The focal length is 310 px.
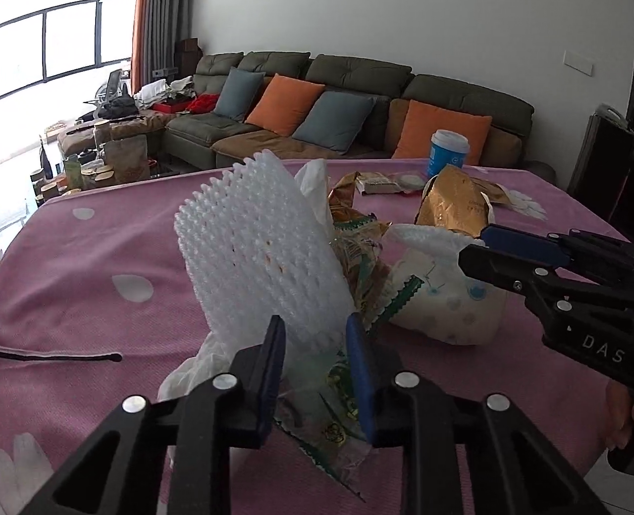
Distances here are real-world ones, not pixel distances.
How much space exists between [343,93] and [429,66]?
0.543 meters

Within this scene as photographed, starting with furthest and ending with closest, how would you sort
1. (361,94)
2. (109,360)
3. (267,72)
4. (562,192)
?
(267,72), (361,94), (562,192), (109,360)

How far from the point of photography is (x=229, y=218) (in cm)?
13.5

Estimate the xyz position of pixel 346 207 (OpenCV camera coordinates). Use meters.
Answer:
(0.021, -0.035, 0.213)

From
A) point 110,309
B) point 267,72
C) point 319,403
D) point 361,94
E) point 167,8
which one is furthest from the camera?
point 167,8

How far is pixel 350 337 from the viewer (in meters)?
0.106

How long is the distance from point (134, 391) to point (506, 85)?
1.820m

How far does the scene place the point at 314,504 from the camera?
10.4 cm

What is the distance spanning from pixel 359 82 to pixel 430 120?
55.3cm

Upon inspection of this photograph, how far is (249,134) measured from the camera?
165.1 centimetres

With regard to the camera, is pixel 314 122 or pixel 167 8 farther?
pixel 167 8

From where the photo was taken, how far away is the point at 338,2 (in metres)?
1.546

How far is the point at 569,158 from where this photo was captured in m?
1.129

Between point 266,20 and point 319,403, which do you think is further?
point 266,20

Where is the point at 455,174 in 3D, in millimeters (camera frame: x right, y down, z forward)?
(143, -84, 282)

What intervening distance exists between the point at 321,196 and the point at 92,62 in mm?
5155

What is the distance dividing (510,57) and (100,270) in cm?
184.5

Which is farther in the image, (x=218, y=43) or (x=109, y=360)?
(x=218, y=43)

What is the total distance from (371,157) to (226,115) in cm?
120.0

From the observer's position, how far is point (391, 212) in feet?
1.063

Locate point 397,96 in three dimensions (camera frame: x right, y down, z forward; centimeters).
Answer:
(45.0, -88.5, 147.2)

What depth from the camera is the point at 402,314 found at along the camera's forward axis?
0.172 meters

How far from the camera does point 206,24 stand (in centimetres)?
248.0
